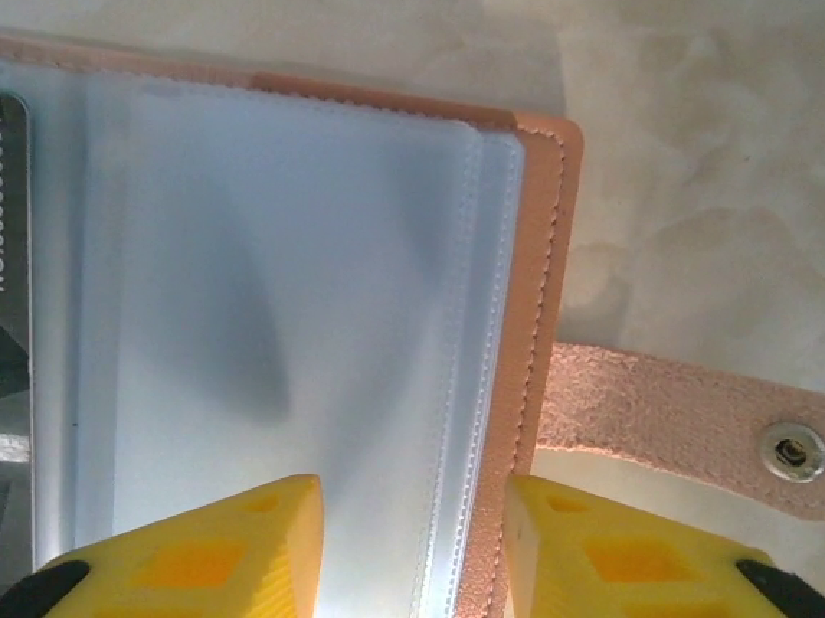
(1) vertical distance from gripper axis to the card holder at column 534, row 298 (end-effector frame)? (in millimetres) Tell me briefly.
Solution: 26 mm up in the wrist view.
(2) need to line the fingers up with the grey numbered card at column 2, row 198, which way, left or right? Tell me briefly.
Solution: I'm going with left.
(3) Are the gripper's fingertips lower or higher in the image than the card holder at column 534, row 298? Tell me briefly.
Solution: The gripper's fingertips are lower in the image.
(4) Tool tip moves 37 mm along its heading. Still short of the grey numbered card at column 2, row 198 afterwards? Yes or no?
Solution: no
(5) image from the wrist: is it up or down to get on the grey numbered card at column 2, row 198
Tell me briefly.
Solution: Direction: up.
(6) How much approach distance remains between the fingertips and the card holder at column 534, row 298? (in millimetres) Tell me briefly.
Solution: Roughly 23 mm ahead of the tips.
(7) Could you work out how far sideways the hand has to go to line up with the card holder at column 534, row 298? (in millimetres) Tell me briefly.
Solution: For the card holder at column 534, row 298: 22 mm right.
